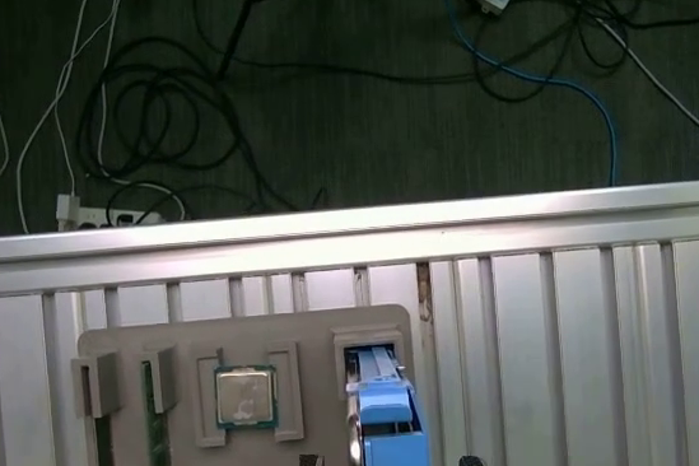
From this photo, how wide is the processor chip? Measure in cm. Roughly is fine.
3 cm

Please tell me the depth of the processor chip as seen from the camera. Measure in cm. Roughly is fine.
30 cm

